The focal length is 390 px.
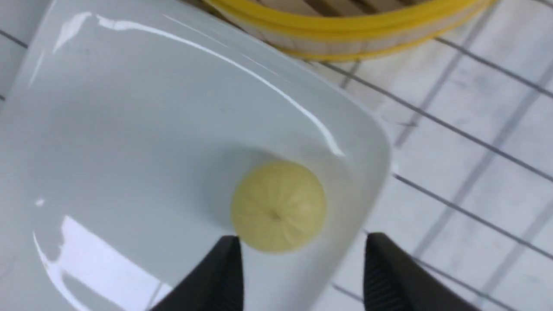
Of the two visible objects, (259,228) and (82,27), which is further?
(82,27)

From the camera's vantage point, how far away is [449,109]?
22.7cm

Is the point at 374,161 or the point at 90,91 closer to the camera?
the point at 374,161

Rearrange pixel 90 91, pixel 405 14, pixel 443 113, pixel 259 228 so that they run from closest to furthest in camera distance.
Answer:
pixel 405 14 → pixel 259 228 → pixel 443 113 → pixel 90 91

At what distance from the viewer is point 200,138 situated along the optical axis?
24.7cm

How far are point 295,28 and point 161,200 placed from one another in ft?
0.474

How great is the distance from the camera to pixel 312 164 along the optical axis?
236 mm

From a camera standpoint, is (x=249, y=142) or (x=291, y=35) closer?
(x=291, y=35)

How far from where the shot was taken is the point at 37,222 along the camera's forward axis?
272mm

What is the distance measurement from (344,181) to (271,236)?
2.21 inches

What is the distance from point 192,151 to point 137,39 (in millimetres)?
76

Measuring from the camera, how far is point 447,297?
3.15 inches

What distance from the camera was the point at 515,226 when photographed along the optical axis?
22.7cm

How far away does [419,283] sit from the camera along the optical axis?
86 millimetres

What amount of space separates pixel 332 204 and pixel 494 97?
0.362ft

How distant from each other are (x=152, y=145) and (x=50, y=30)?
0.094 m

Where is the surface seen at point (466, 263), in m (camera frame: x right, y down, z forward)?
(0.114, 0.065, 0.233)

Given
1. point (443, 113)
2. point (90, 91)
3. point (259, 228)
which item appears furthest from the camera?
point (90, 91)

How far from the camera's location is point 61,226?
26.9 cm

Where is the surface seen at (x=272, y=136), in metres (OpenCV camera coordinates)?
(-0.003, -0.012, 0.238)

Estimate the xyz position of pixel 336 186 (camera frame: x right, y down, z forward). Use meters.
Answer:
(0.036, 0.019, 0.233)

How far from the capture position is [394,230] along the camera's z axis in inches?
9.40

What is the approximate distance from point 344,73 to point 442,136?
69 mm
